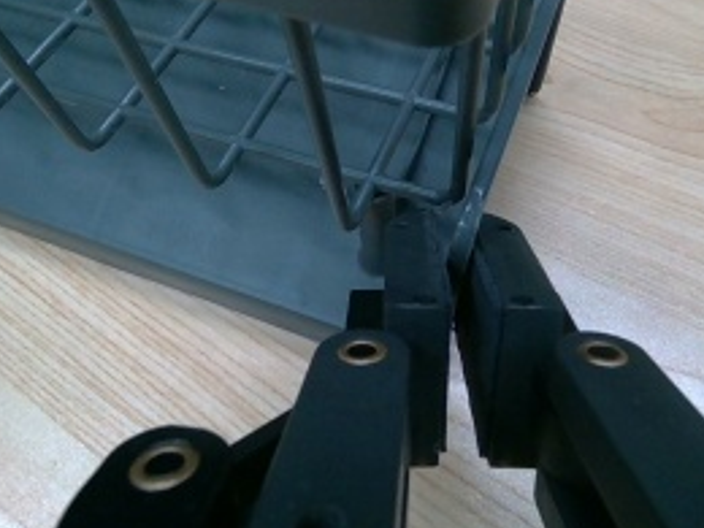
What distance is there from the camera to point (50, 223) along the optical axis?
0.155 meters

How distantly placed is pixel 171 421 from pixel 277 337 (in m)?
0.031

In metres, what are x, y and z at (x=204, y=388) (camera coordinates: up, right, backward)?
(-0.029, -0.034, -0.140)

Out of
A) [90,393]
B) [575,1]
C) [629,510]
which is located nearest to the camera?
[629,510]

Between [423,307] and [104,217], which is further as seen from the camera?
[104,217]

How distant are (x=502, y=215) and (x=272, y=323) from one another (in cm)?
6.5

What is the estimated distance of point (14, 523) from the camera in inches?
5.20

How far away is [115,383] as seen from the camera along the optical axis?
0.471 ft

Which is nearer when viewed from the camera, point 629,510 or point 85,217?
point 629,510

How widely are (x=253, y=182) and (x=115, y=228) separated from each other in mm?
35

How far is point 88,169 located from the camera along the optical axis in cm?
16.0

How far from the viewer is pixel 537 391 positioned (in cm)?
7.6

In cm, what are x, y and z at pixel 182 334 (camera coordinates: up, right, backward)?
(-1.7, -4.1, -14.7)

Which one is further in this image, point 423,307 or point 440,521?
point 440,521

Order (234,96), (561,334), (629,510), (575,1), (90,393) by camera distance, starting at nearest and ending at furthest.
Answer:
(629,510)
(561,334)
(90,393)
(234,96)
(575,1)

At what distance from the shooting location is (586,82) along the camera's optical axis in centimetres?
17.1

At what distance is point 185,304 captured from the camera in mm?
150

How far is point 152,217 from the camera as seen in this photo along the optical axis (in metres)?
0.146

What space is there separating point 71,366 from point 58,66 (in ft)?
0.293

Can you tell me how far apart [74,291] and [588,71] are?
6.23 inches

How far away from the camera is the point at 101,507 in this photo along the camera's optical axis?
54 mm

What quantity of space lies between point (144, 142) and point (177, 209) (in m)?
0.029

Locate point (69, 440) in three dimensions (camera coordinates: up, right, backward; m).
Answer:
(-0.039, -0.063, -0.139)
